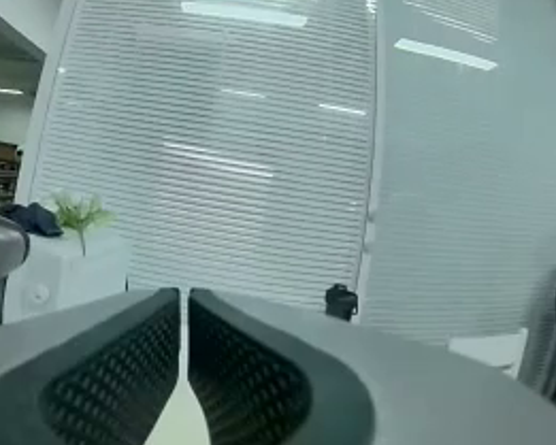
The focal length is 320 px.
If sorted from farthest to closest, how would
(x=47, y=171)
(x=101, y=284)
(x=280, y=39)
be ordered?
(x=280, y=39)
(x=47, y=171)
(x=101, y=284)

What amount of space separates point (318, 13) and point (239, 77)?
38.8cm

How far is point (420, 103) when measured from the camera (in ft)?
3.52

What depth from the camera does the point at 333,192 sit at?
3.411 ft

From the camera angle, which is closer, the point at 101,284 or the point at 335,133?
the point at 101,284

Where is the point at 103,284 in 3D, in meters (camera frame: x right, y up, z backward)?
(-0.381, -0.156, -0.667)

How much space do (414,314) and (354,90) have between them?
0.76 m

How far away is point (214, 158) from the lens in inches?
38.00

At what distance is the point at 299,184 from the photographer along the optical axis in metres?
1.02

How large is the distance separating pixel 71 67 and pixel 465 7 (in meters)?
1.57

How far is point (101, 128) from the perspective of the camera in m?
0.89

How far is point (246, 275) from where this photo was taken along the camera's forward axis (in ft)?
3.28

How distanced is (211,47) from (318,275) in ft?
2.67

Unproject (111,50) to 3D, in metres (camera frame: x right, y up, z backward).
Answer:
(-0.547, 0.574, -0.875)

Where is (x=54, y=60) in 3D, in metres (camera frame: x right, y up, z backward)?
(-0.751, 0.533, -0.820)

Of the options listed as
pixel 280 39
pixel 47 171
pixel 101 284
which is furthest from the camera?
pixel 280 39

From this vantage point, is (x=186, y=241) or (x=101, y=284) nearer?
(x=101, y=284)

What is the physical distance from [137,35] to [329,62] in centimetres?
67.4

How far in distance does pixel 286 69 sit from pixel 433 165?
59.1 cm

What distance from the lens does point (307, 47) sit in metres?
1.00

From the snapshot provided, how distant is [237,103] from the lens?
0.97 m

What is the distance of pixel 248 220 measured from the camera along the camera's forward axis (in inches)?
39.17
